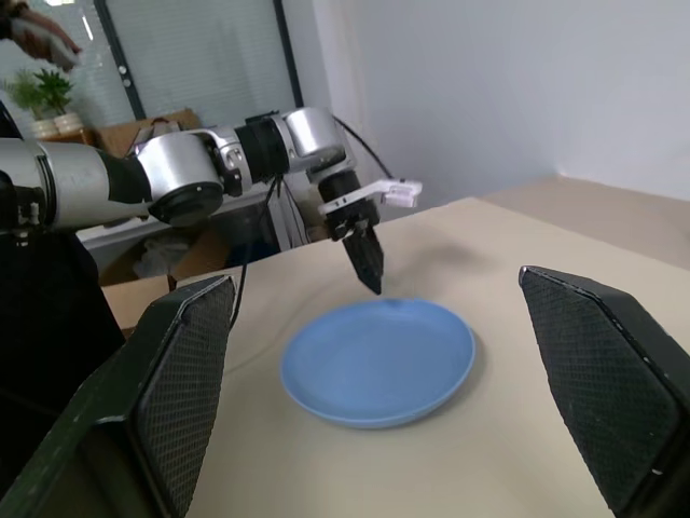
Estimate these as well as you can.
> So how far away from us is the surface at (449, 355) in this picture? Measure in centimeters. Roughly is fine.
approximately 40 centimeters
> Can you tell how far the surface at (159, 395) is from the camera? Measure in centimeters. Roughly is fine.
approximately 6 centimeters
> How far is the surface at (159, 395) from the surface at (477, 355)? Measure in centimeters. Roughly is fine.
approximately 38 centimeters
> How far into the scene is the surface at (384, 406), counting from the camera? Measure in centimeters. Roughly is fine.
approximately 36 centimeters
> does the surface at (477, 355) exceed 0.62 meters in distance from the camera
no
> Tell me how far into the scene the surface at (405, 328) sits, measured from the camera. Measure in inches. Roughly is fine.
approximately 18 inches
